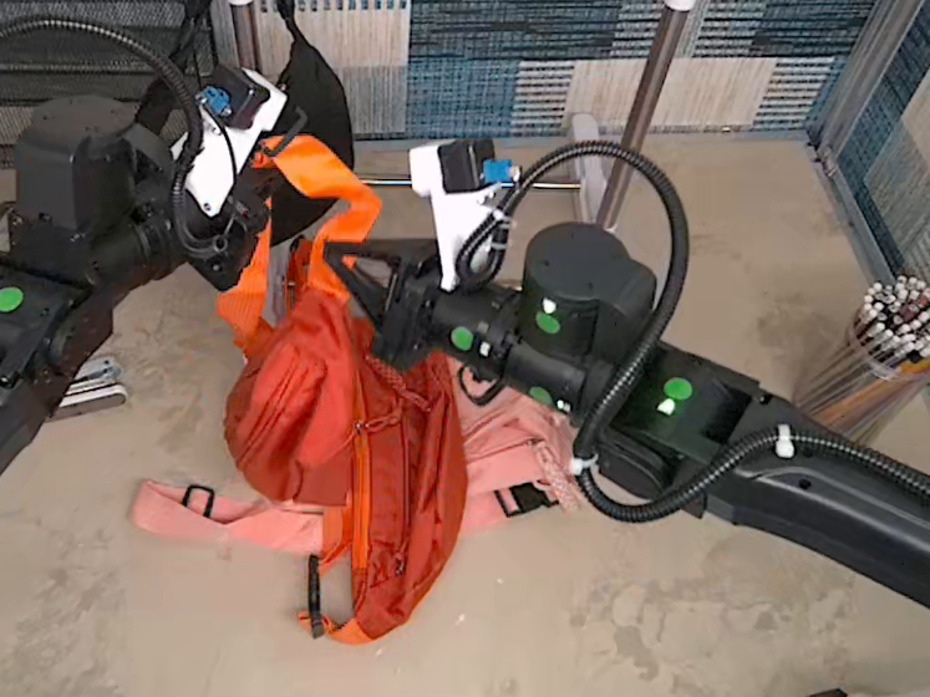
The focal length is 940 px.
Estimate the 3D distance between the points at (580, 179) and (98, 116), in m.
0.736
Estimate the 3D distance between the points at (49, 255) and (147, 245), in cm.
6.9
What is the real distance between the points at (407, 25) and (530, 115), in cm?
22.1
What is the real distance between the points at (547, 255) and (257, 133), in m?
0.202
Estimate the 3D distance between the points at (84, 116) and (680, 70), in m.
0.886
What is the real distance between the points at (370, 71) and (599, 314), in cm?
72.4
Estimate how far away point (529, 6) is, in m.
1.115
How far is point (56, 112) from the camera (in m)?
0.532
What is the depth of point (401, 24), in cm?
113.1
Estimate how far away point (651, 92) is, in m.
0.911
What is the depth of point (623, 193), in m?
1.027
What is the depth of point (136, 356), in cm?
103.3
